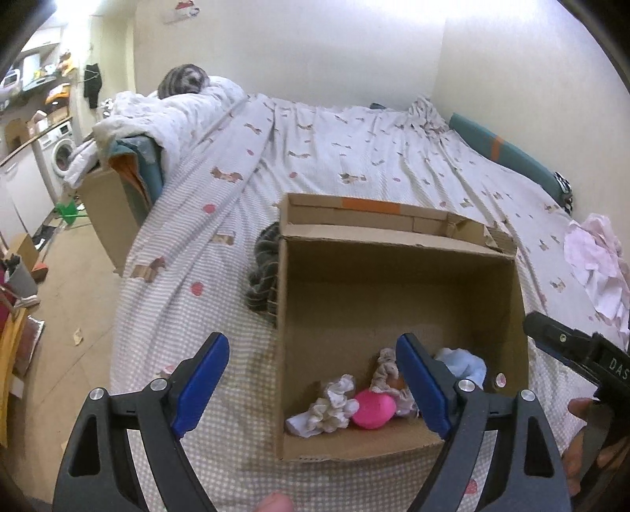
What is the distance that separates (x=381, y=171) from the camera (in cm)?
67.0

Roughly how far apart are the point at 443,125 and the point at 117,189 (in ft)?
5.639

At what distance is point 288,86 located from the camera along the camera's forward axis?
122.9 cm

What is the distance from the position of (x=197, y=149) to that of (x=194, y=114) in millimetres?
147

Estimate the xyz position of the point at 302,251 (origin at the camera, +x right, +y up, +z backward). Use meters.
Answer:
(-0.009, 0.015, -0.220)

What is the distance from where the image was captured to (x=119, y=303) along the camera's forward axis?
1.042 ft

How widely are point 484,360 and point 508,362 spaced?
0.155 ft

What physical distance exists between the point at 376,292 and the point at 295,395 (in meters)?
0.161

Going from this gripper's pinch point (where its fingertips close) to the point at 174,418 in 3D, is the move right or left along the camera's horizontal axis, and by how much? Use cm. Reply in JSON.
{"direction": "left", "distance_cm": 4.3}

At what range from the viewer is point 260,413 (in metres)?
0.229

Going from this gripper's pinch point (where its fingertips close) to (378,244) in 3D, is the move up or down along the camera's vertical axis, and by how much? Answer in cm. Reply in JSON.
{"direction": "up", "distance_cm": 5.5}

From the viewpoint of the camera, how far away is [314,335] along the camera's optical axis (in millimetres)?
275

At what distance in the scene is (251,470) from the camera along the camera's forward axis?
0.171m

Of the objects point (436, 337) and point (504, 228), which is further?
point (504, 228)

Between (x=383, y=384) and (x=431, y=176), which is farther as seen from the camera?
(x=431, y=176)

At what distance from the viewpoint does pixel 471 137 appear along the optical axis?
1053 millimetres

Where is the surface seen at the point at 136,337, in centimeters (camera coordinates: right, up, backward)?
(-24.7, -9.7, -26.5)

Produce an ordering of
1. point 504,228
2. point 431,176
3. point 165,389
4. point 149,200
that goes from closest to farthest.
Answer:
point 165,389 < point 149,200 < point 504,228 < point 431,176

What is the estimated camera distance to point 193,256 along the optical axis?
0.369 m

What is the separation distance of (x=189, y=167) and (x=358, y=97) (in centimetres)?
140.2

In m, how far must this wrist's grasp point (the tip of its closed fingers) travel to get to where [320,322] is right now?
0.154

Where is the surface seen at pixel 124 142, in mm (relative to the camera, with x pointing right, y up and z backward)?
(-339, 227, -295)

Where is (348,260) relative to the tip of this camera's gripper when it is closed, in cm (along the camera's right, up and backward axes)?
(3.6, 4.3, -10.9)

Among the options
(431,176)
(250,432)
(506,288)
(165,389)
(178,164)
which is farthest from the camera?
(431,176)

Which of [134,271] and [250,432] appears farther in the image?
[134,271]

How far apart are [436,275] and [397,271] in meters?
0.062

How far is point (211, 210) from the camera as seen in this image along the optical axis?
0.429 meters
